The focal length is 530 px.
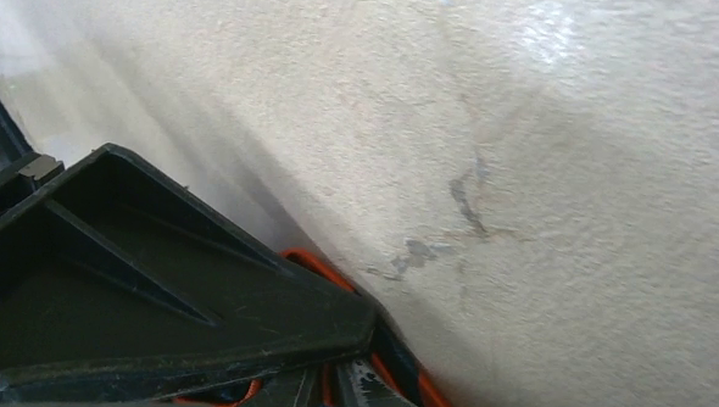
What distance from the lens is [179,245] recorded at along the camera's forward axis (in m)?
0.13

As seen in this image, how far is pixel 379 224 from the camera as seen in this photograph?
0.395 ft

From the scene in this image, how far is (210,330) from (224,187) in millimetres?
66

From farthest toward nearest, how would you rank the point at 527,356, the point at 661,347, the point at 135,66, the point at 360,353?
the point at 135,66, the point at 360,353, the point at 527,356, the point at 661,347

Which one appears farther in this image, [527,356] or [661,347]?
[527,356]

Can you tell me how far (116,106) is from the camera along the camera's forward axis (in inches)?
8.49

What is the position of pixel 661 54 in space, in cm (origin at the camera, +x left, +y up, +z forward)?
(-3.7, 1.8, 6.7)

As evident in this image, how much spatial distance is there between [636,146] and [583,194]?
0.01 meters

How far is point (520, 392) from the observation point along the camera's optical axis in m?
0.11

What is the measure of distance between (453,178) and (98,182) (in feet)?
0.29

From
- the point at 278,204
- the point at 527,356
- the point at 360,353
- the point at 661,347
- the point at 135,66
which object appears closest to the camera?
the point at 661,347

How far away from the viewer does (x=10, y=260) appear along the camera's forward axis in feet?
0.36

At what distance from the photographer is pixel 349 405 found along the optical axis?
0.10 metres

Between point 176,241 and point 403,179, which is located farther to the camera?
point 176,241

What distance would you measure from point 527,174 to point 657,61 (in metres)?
0.03

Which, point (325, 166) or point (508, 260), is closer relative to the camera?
point (508, 260)

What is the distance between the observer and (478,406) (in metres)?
0.12

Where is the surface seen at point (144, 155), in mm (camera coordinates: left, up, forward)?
(88, 20, 214)

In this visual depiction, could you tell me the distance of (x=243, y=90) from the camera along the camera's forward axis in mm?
139

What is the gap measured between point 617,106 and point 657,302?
0.099ft

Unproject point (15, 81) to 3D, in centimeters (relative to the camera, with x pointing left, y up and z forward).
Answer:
(22.8, 8.1, 34.0)

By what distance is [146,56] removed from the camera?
0.17 m

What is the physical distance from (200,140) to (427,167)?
95mm
